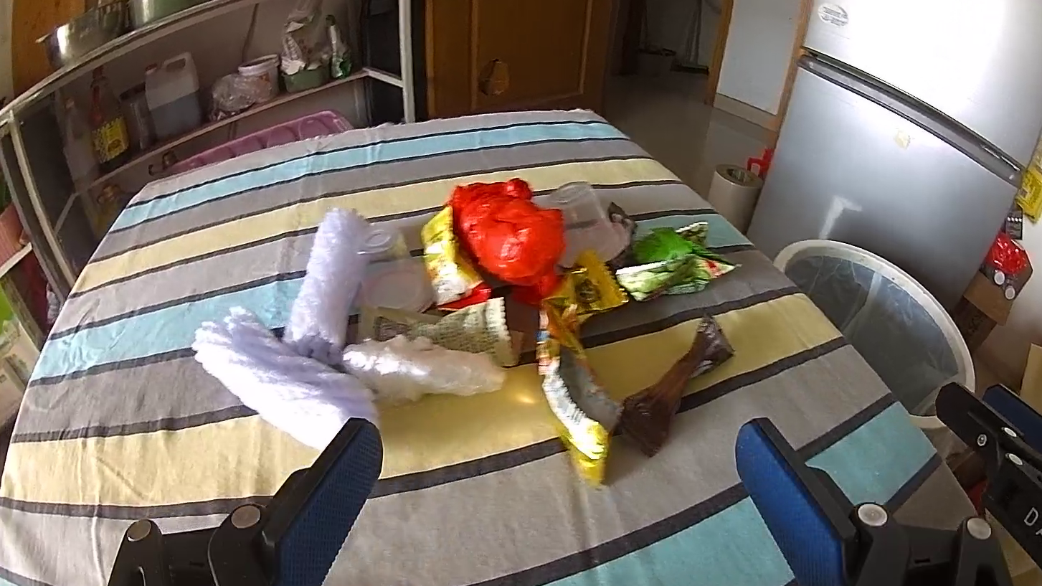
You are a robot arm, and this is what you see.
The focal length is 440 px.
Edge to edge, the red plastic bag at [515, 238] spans 40mm.
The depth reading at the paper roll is 1006mm.
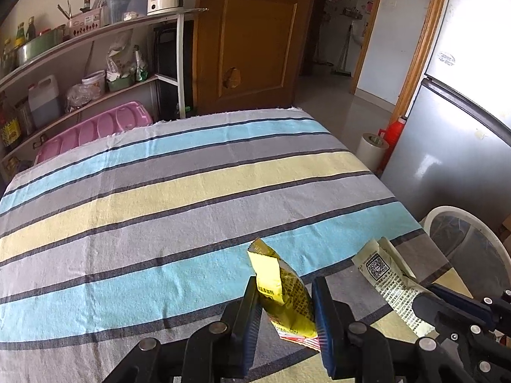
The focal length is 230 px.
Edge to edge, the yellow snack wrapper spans 22mm.
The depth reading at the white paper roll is 915mm.
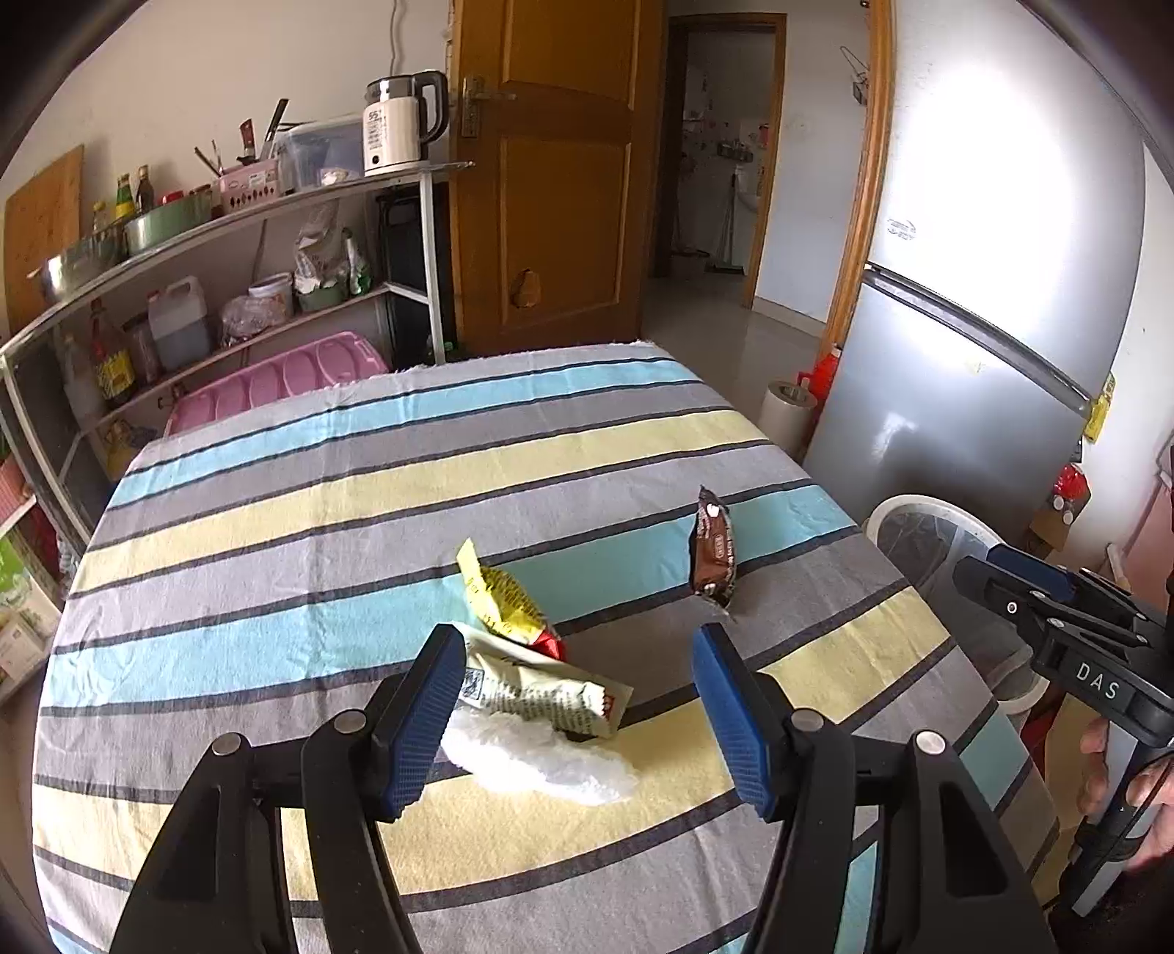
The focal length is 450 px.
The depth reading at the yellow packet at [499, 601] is 181mm.
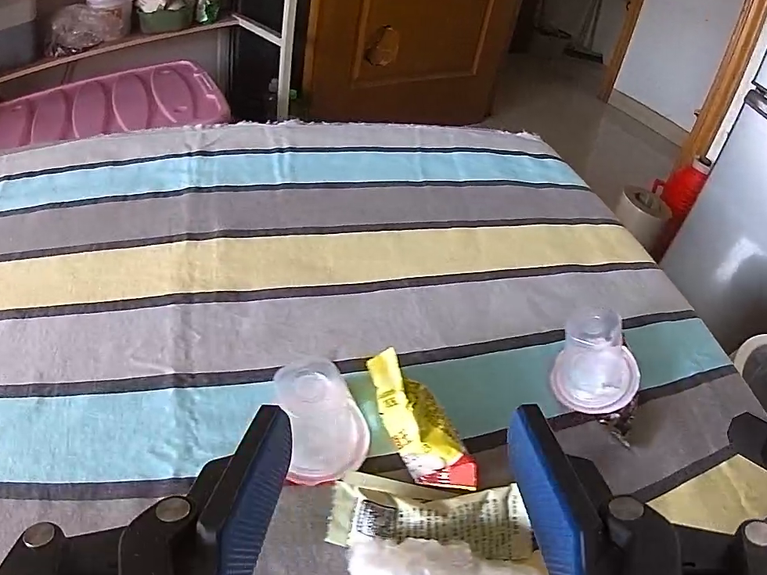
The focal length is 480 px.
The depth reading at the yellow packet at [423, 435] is 177mm.
